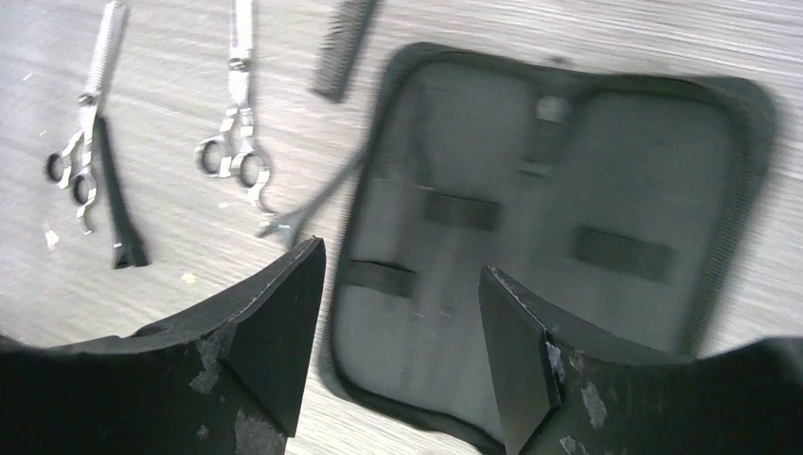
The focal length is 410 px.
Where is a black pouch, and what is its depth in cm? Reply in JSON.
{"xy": [573, 177], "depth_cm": 21.0}
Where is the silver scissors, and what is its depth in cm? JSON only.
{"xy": [222, 165], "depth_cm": 27.7}
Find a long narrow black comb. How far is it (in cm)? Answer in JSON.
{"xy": [335, 49], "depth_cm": 25.1}
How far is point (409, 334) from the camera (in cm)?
24.2
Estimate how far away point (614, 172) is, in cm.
19.9
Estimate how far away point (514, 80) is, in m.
0.218
